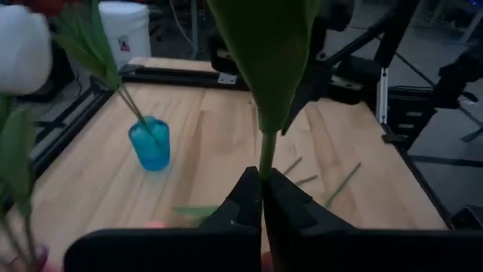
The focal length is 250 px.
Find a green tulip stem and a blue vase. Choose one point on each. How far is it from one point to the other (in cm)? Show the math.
Green tulip stem: pixel (269, 140), depth ≈ 9.4 cm
Blue vase: pixel (152, 150), depth ≈ 44.5 cm
Difference in the image plane ≈ 17.7 cm
Depth difference = 44.5 − 9.4 = 35.1 cm
Distance = √(difference in the image plane² + depth difference²) = √(17.7² + 35.1²) = 39.3 cm
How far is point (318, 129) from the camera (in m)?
0.606
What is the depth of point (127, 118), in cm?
58.7
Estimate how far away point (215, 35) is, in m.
0.266
